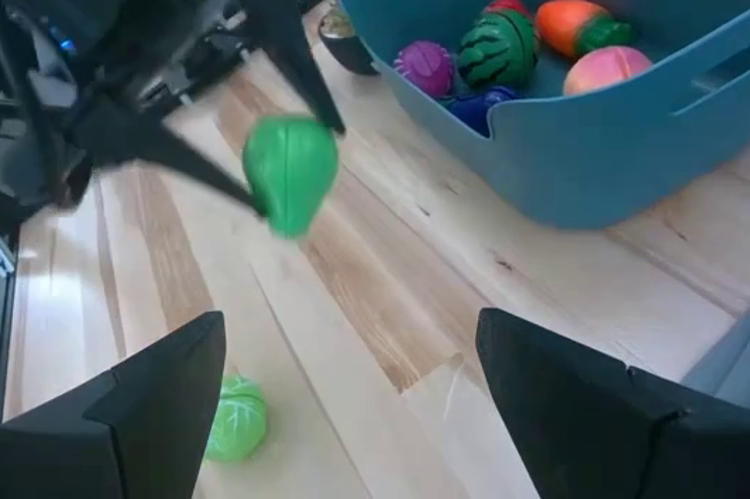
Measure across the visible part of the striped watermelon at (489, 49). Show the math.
Real span: about 5.5 cm
Edge pixels: (461, 49), (537, 49)
Apparent span = 537 - 461 = 76 px
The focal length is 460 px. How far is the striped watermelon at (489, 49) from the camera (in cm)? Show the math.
Distance = focal length * real span / apparent span = 460 * 5.5 / 76 = 33.3 cm
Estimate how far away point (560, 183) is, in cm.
23.4
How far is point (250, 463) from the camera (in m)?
0.287
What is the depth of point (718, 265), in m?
0.236
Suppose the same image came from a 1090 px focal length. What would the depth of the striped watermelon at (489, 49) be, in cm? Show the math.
Distance = focal length * real span / apparent span = 1090 * 5.5 / 76 = 78.9 cm
